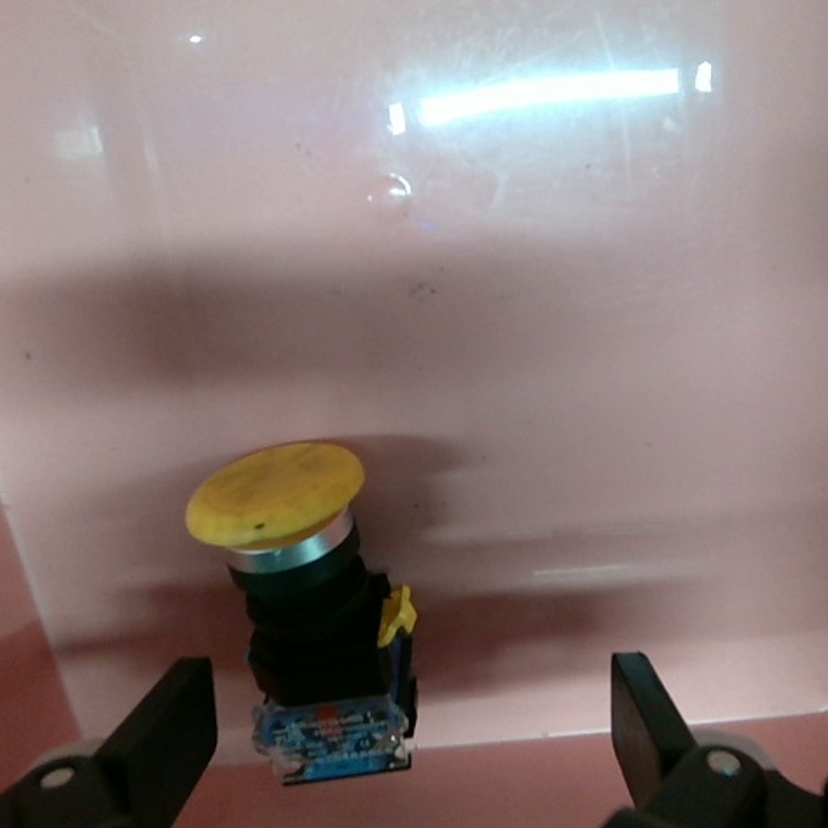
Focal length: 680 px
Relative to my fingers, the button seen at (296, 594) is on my left.
